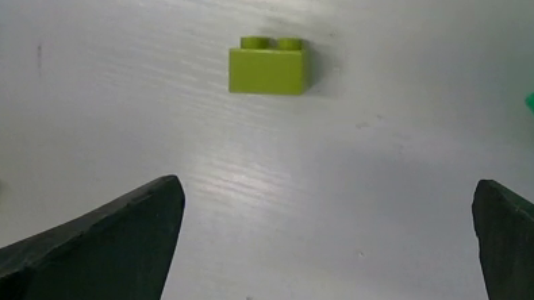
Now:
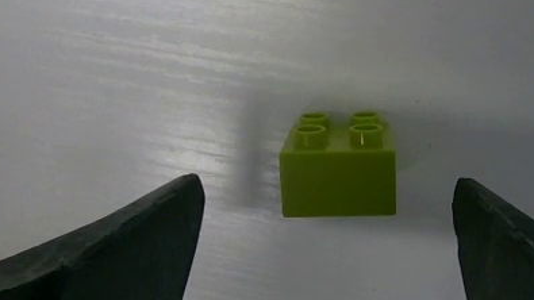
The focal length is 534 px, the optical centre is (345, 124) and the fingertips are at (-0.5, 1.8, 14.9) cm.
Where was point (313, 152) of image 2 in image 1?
[252, 49]
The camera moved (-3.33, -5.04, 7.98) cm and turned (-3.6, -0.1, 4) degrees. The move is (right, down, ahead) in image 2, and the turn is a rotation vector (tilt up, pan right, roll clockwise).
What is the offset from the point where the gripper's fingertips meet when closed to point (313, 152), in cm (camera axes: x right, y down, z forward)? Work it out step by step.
In image 1: (252, 49)
Lens distortion: small
With the camera's turn undone = (252, 49) rotated by (3.6, 0.1, -4) degrees = (246, 21)
Parallax in y = 21 - 152 = -131 px
Pixels from centre = 21 - 124 = -103 px
Depth = (focal length * move down - pixels from centre * move ahead) / parallax = (534 * (-5.04) - (-103) * 7.98) / (-131) = (-2691.36 - (-821.94)) / (-131) = -1869.42 / (-131) = 14.3 cm
Right of the camera = (x - centre x) * depth / focal length = (313 - 345) * 14.3 / 534 = -0.9 cm
Down from the camera = (y - centre y) * depth / focal length = (152 - 124) * 14.3 / 534 = 0.7 cm
From the fingertips = (right, down, depth) - fingertips = (-0.9, 0.7, 14.3) - (-0.5, 1.8, 14.9) = (-0.4, -1.1, -0.6) cm
If I closed now, would that point be between the fingertips? maybe
